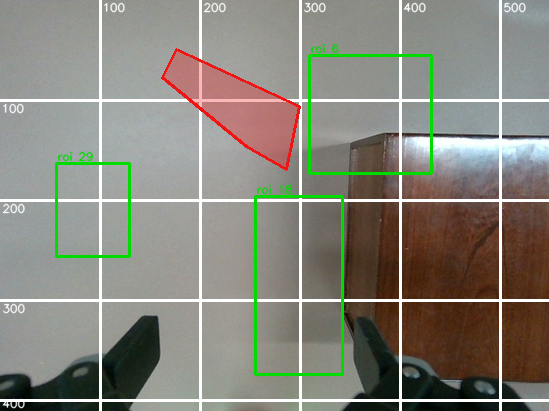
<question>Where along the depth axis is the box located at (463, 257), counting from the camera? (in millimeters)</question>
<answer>443 millimeters</answer>
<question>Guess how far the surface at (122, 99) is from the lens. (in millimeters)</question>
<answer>626 millimeters</answer>
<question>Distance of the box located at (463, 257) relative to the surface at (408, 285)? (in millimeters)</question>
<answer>82 millimeters</answer>
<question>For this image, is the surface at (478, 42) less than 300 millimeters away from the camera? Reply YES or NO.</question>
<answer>NO</answer>
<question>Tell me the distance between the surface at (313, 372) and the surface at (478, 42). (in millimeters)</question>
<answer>722 millimeters</answer>
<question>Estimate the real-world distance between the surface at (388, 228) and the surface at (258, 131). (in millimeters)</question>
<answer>316 millimeters</answer>
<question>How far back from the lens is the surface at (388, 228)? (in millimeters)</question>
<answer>440 millimeters</answer>
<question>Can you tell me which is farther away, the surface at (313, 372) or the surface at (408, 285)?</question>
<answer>the surface at (313, 372)</answer>
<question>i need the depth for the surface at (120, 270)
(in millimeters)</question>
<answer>669 millimeters</answer>
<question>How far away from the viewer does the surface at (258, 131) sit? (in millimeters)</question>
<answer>632 millimeters</answer>
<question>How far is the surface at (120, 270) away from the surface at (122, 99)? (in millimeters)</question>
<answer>335 millimeters</answer>
